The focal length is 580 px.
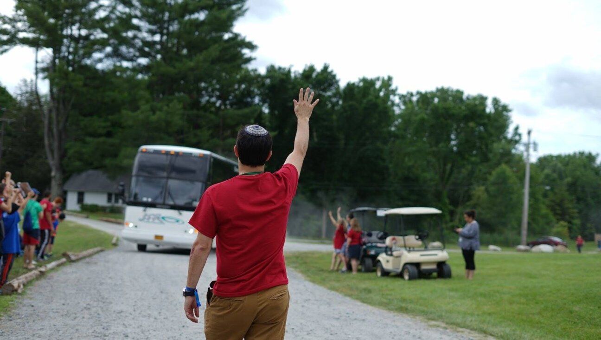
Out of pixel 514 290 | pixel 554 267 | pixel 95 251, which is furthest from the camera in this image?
pixel 95 251

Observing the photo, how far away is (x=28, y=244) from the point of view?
14.0 meters

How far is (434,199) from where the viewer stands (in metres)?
65.6

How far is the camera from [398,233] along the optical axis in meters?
18.4

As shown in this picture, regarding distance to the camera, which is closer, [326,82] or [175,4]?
[175,4]

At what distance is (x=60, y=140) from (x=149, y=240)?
131ft

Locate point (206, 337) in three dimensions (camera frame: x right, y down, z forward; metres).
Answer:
(-0.58, 1.04, 3.62)

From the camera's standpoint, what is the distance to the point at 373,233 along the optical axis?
806 inches

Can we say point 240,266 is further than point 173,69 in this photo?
No

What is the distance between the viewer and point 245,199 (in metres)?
3.53

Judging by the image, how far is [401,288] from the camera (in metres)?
14.6

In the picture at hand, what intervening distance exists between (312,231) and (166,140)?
57.2 feet

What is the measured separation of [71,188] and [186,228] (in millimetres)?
61062

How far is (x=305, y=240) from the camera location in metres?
48.4

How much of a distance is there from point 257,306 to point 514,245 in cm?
5731

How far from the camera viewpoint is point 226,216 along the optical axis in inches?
137

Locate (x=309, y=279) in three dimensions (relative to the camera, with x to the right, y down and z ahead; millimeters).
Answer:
(245, 3123, 16719)

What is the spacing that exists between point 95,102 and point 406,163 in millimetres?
32711

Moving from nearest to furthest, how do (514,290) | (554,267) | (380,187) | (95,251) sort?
(514,290) < (554,267) < (95,251) < (380,187)

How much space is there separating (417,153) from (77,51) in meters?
36.0

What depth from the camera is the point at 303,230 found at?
5841 centimetres

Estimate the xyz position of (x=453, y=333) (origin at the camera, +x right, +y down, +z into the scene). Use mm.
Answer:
(2318, 2472, 8867)

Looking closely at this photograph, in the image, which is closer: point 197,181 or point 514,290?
point 514,290
